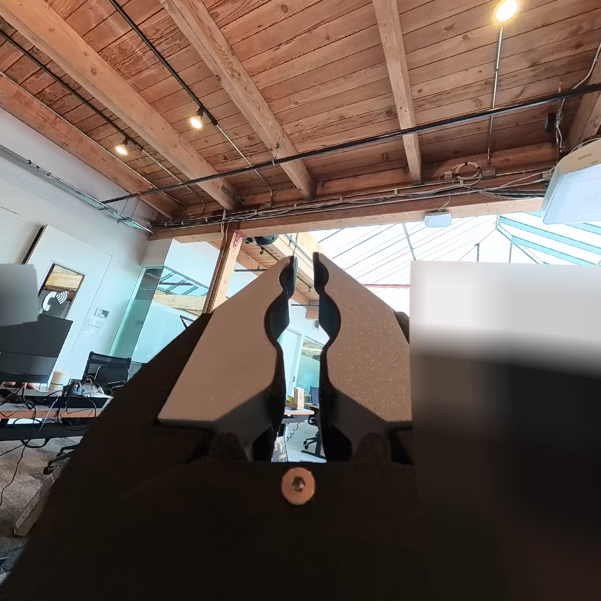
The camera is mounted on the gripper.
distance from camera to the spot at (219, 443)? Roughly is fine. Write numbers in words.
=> six centimetres
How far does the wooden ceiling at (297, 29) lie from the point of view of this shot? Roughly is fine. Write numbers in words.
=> one hundred ninety-eight centimetres
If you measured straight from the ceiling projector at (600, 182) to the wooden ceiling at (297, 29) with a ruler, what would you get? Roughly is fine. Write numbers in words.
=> two hundred twenty-seven centimetres
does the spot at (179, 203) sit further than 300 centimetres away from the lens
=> yep
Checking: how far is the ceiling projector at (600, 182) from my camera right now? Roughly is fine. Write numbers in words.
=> one hundred seventy-three centimetres
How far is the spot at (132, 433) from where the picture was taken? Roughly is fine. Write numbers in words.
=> six centimetres
